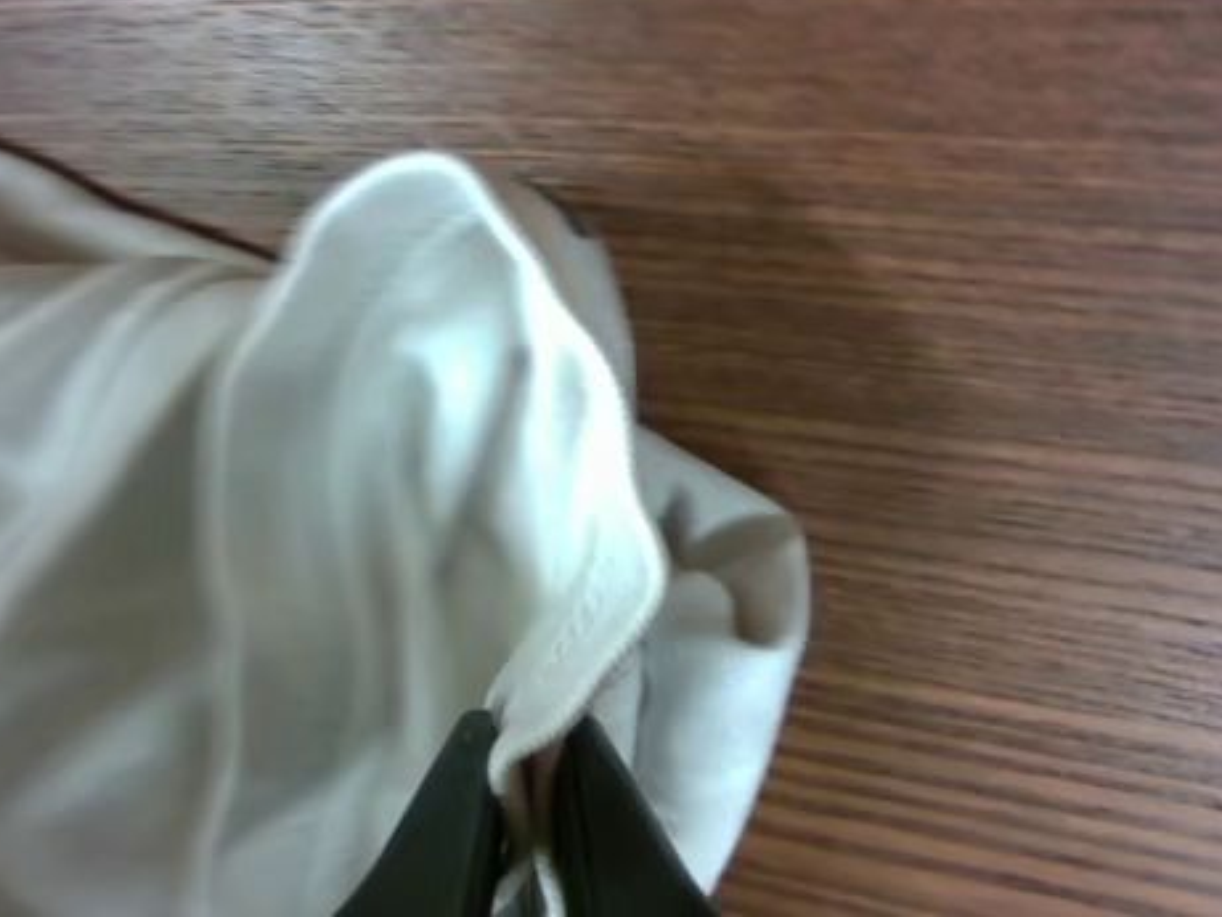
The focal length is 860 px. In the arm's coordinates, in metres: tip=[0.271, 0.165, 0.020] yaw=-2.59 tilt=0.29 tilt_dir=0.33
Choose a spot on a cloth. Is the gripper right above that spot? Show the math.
Cloth: pixel (213, 510)
Spot straight below the gripper: (606, 605)
Offset right in the picture ≈ -0.057 m
Offset up in the picture ≈ 0.012 m
Picture right, in the arm's axes = (cos(yaw), sin(yaw)) = (cos(-2.59), sin(-2.59)) = (-0.852, -0.524)
Picture up, in the arm's axes = (-sin(yaw), cos(yaw)) = (0.524, -0.852)
Move = offset right × picture right + offset up × picture up = -0.057 × (-0.852, -0.524) + 0.012 × (0.524, -0.852) = (0.055, 0.020) m
Goal = tip + move = (0.271, 0.165) + (0.055, 0.020) = (0.326, 0.185) m
Length of the move = √(0.055² + 0.020²) = 0.059 m
Lined up (within 0.02 m)? 0.059 ≥ 0.02, so no
